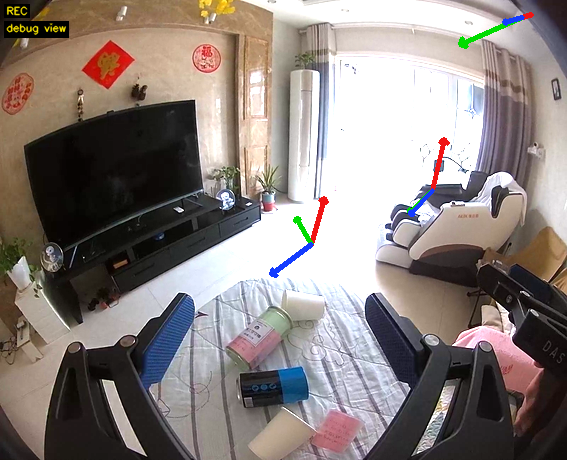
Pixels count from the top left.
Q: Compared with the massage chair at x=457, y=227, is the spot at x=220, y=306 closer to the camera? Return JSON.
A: {"value": true}
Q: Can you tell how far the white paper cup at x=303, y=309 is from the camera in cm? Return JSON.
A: {"value_cm": 43.4}
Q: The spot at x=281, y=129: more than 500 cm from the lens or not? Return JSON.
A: {"value": false}
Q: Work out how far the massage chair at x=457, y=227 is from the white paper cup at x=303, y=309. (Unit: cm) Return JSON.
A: {"value_cm": 149.6}
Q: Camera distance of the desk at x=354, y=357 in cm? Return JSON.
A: {"value_cm": 37.1}
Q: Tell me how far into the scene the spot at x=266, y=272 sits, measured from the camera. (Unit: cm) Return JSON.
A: {"value_cm": 165.3}
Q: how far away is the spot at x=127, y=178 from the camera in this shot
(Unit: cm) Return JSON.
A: {"value_cm": 130.6}
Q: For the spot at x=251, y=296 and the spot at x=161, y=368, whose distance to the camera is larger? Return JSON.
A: {"value": "spot at x=251, y=296"}
